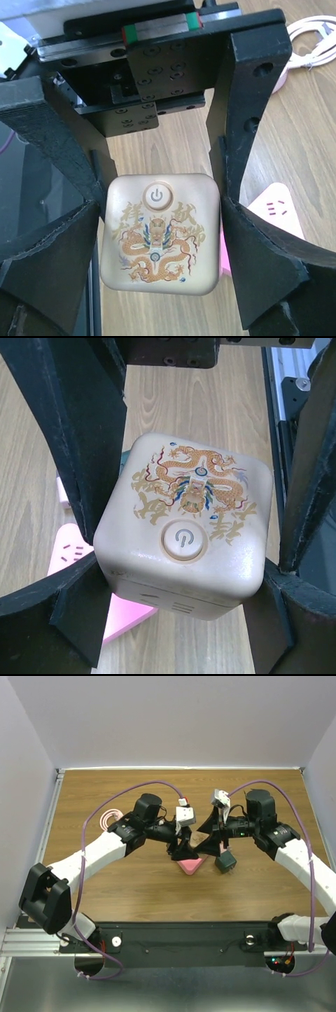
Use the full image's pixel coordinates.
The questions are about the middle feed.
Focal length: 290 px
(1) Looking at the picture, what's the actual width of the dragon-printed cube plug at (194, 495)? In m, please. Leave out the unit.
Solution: 0.06
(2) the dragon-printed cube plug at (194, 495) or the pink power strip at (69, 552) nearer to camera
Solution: dragon-printed cube plug
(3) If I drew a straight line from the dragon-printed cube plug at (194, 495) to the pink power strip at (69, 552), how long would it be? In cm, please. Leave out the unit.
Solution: 24
